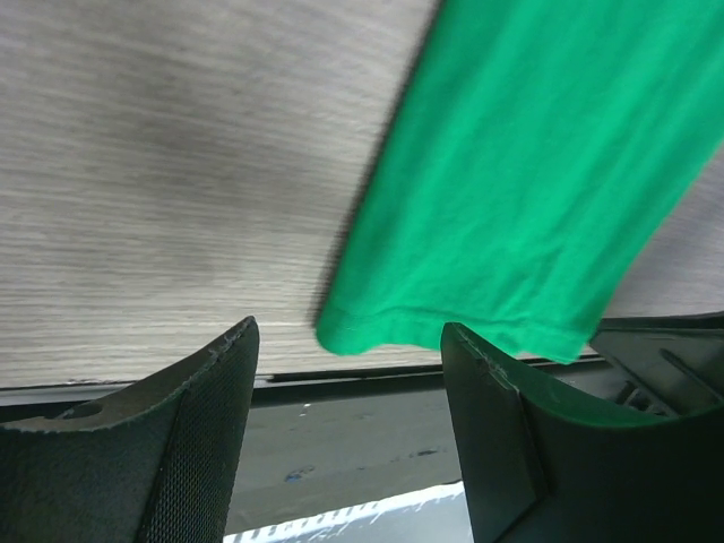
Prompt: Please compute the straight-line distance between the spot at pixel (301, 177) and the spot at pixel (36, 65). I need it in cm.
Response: 7.7 centimetres

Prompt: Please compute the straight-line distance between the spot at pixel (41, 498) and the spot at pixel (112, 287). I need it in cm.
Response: 11.0 centimetres

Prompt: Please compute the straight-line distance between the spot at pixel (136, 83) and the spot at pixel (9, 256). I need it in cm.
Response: 6.4 centimetres

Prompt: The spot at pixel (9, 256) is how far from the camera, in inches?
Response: 5.1 inches

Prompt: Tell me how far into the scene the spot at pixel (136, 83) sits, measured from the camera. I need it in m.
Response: 0.118 metres

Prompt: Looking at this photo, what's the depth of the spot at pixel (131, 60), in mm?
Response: 115 millimetres

